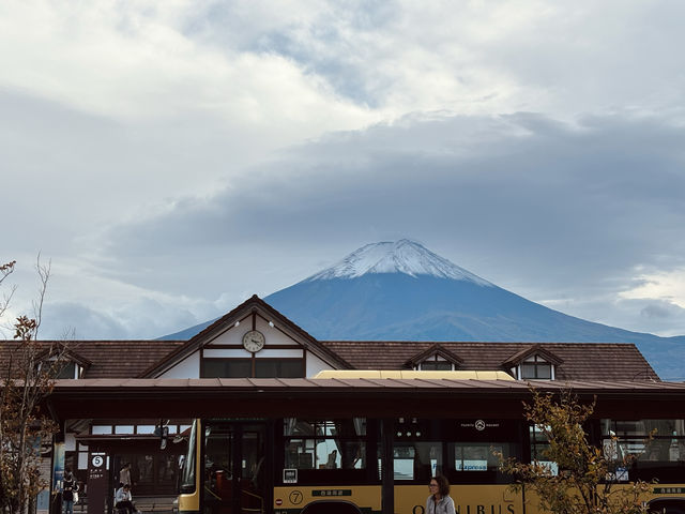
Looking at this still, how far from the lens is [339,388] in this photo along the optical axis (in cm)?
1466

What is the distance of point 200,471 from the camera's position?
53.5 ft

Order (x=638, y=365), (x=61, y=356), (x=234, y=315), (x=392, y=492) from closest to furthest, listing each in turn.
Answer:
(x=61, y=356)
(x=392, y=492)
(x=234, y=315)
(x=638, y=365)

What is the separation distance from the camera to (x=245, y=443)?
15883 mm

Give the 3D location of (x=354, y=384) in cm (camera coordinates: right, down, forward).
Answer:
(22, 227, 1500)

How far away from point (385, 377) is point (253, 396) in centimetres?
364

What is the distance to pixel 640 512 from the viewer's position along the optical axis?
37.5 feet

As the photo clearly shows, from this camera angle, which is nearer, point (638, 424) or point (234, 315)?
point (638, 424)

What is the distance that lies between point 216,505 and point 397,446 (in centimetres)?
376

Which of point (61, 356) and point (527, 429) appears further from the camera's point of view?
point (527, 429)

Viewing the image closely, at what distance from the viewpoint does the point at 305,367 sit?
33.6m

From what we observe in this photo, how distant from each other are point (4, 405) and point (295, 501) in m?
5.38

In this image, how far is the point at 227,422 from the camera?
16.2 meters

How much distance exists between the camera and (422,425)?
51.2 ft

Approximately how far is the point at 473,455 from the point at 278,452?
3584 mm

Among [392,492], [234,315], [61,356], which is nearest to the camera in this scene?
[61,356]

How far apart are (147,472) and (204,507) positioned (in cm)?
2803

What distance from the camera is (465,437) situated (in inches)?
616

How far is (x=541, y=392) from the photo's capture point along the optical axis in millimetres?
14891

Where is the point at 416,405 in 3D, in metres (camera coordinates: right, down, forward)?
(1.36, 2.71, 15.41)

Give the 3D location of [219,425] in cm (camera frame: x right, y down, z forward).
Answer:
(-237, 325, 1628)

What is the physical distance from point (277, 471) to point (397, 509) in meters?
2.24

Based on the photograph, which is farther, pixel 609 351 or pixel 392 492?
pixel 609 351
